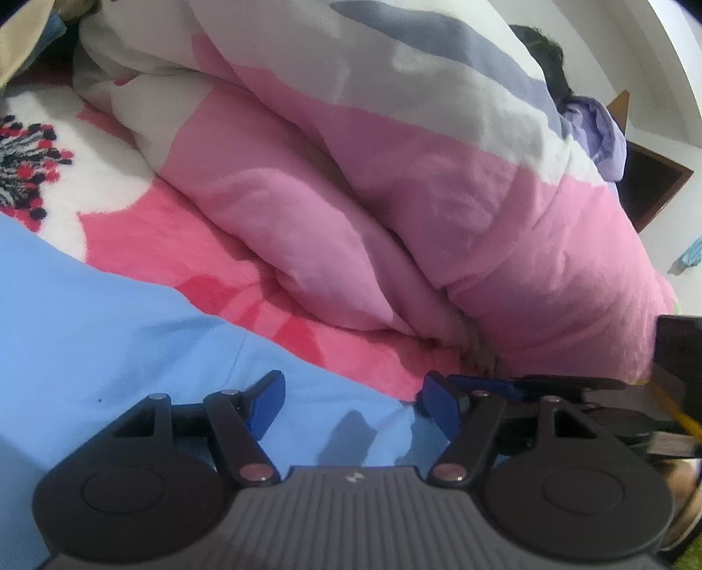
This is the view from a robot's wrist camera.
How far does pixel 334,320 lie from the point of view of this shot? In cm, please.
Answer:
~19.7cm
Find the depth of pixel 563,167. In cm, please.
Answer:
~19.4cm
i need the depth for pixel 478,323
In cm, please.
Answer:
~24.4cm
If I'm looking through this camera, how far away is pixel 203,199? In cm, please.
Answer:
~17.5cm
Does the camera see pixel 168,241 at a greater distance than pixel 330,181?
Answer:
nope
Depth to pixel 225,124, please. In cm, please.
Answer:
~15.8cm
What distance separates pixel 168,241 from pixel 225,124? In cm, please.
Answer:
~7.4cm
